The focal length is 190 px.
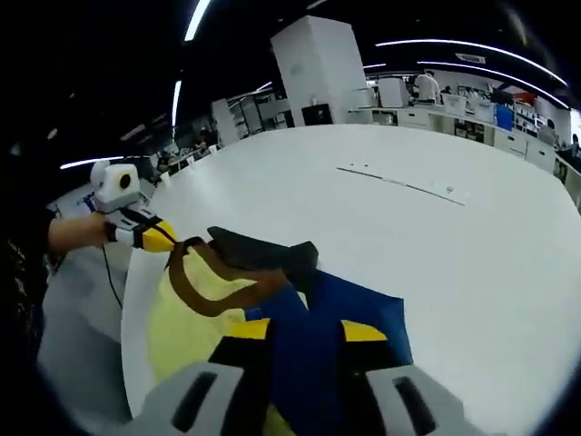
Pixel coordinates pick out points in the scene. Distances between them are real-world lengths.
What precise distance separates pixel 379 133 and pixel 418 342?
2.560ft

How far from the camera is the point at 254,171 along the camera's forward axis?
585 mm

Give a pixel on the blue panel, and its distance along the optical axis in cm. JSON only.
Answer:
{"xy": [359, 304], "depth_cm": 15.5}

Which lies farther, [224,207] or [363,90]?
[363,90]

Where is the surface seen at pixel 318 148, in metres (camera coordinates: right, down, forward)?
(0.060, -0.297, 0.629)

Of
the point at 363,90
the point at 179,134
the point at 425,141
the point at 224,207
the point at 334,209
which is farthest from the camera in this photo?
the point at 179,134

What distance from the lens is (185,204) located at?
0.530 m

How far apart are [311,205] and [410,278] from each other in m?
0.203

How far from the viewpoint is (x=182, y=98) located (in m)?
3.787

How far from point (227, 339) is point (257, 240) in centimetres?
19.5

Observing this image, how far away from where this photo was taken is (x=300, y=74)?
2.206 meters

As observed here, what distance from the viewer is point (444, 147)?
44.6 cm

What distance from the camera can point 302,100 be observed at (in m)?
2.507

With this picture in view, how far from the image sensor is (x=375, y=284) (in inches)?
6.91

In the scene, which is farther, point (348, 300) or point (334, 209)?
point (334, 209)

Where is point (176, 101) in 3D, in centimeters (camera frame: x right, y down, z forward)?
(-364.3, -383.8, 369.6)

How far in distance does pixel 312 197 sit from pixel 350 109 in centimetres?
260.9

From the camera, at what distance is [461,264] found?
0.156 metres
